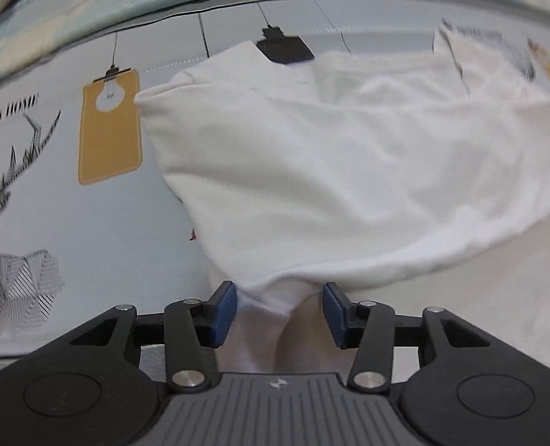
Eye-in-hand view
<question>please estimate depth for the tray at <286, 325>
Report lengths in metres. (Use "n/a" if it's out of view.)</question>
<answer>n/a</answer>
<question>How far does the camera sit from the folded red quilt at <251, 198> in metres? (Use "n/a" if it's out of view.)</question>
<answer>n/a</answer>
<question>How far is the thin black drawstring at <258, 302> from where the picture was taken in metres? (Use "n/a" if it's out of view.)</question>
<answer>n/a</answer>
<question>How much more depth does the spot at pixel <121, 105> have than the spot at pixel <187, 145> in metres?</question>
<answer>0.053</answer>
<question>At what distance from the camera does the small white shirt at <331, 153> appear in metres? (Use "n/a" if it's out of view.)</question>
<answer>0.208</answer>
